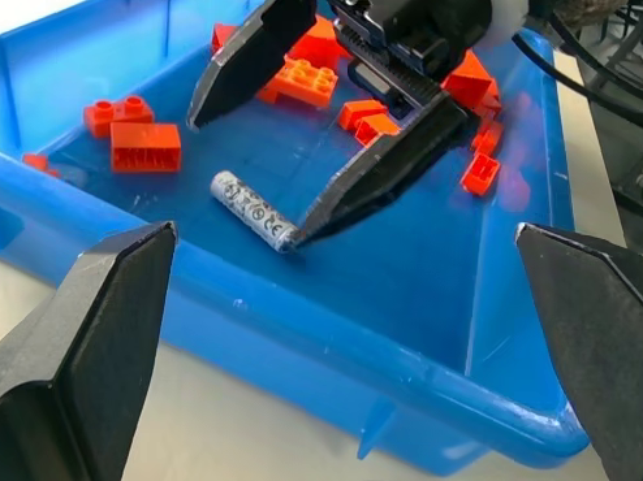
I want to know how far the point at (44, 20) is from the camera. Approximately 7.6 in.
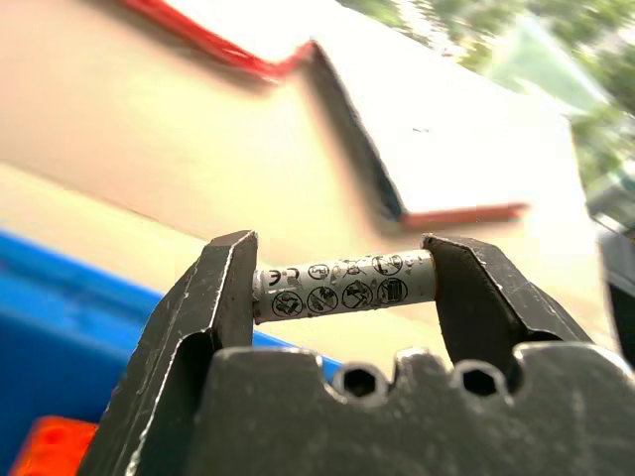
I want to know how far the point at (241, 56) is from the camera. Approximately 13.3 in.
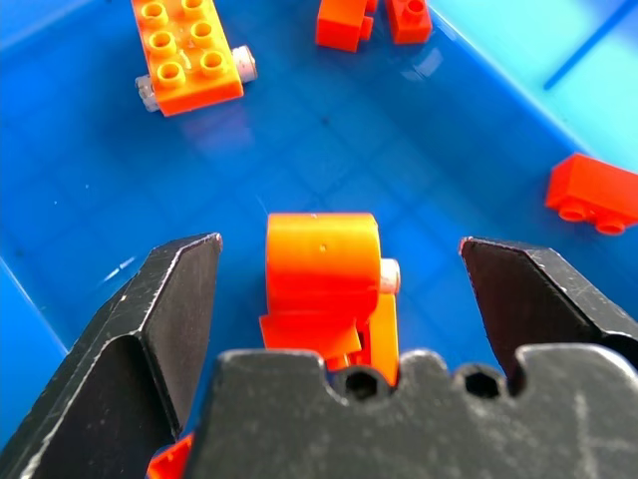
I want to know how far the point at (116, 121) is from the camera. Approximately 6.3 in.
